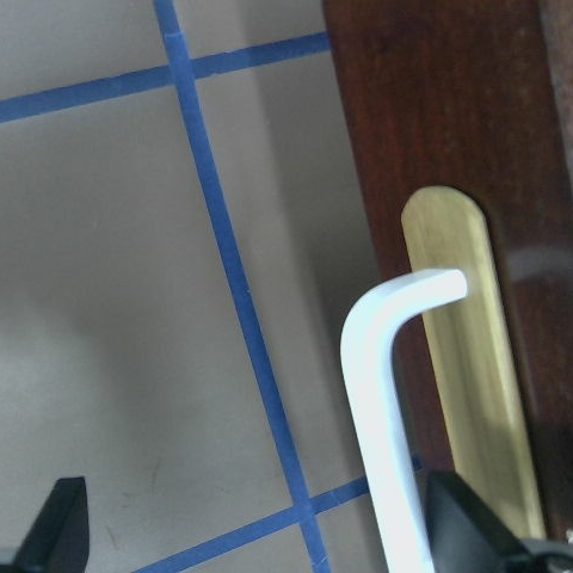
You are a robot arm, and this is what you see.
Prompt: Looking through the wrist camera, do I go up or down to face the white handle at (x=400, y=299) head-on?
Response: up

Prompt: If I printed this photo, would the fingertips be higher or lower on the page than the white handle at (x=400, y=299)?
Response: lower

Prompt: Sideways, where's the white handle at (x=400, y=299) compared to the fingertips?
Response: right: 1.4 inches

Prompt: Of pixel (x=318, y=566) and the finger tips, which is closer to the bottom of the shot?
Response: pixel (x=318, y=566)

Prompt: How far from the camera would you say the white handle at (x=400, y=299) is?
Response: approximately 5.4 inches

